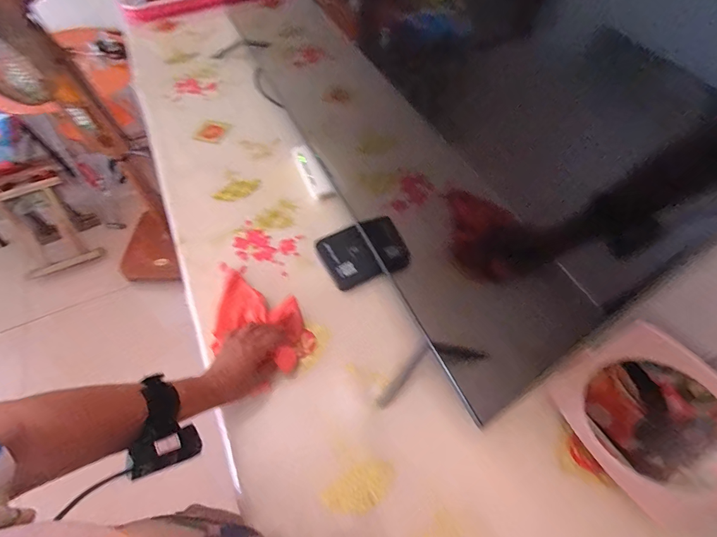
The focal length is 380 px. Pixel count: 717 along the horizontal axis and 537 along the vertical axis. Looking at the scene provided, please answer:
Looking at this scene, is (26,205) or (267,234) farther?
(26,205)

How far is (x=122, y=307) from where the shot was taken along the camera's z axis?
5.231ft

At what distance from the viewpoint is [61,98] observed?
1.01 metres

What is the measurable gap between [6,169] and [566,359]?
75.35 inches

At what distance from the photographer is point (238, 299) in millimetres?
598

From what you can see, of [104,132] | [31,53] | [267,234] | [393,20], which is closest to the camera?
[267,234]

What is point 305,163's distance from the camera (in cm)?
78.2

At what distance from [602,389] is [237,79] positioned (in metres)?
1.15

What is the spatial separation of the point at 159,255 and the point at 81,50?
792 mm

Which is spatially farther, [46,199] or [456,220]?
[46,199]

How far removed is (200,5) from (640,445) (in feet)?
5.49

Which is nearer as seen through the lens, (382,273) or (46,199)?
(382,273)

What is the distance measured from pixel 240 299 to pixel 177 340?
122.9 centimetres

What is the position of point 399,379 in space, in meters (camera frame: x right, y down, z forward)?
(0.059, 0.159, 0.547)

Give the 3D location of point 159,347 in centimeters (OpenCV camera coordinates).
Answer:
(-84.9, 33.9, 162.4)

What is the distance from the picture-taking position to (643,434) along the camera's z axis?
0.77 meters

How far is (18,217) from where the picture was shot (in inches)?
62.16

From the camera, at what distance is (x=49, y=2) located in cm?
140.6

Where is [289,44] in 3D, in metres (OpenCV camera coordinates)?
(-0.201, -0.649, 1.102)

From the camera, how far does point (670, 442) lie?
737mm

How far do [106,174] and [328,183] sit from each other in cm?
151.8

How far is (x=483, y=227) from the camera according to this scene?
694mm

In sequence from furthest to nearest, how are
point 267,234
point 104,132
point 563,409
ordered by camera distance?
point 104,132 > point 267,234 > point 563,409
